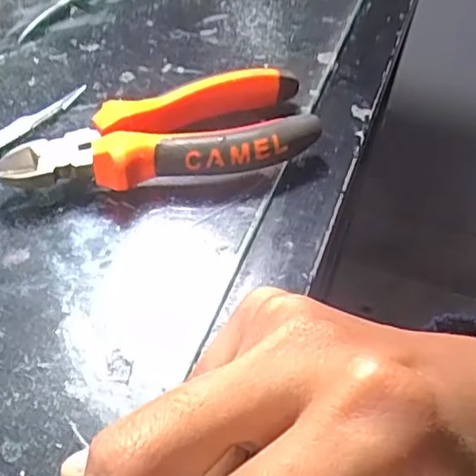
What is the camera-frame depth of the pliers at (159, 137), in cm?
29.7
